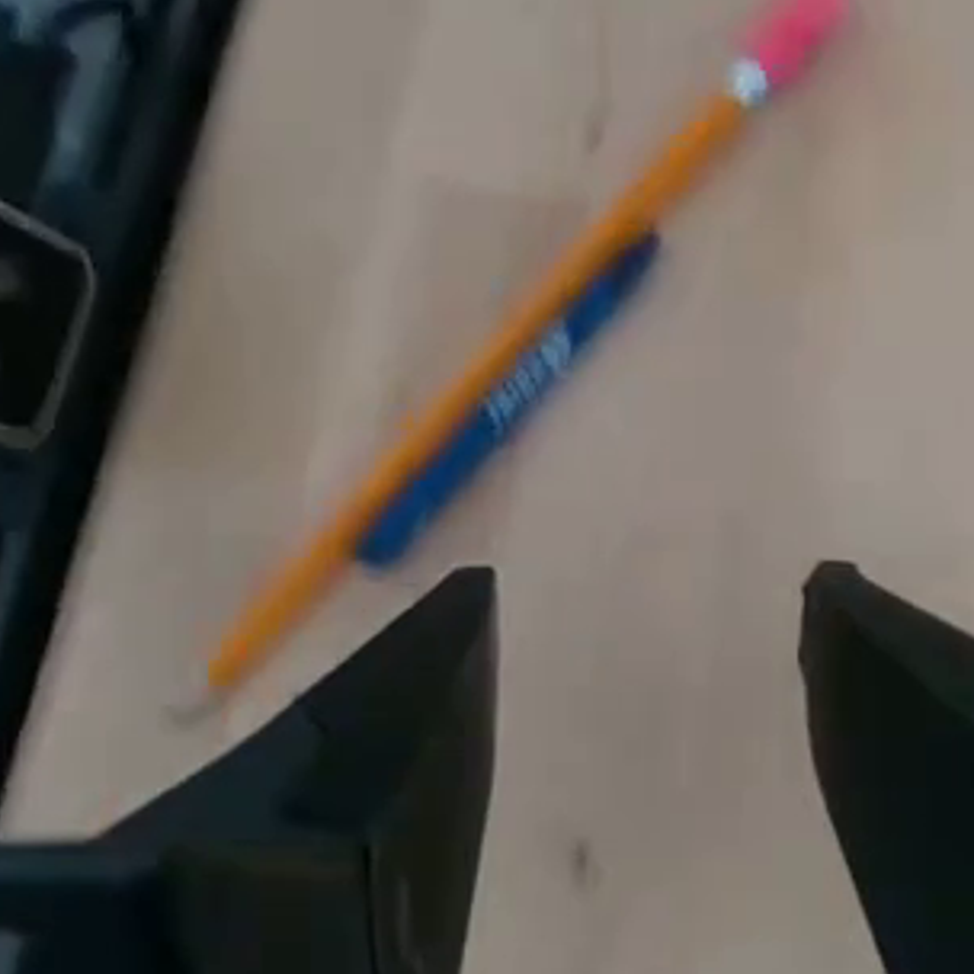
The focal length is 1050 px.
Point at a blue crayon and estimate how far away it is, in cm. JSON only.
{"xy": [478, 440], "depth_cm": 21.2}
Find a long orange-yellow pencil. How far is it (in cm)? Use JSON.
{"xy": [805, 11], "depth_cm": 21.3}
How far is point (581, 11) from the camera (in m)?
0.230
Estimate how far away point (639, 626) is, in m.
0.202
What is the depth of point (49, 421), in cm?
22.0
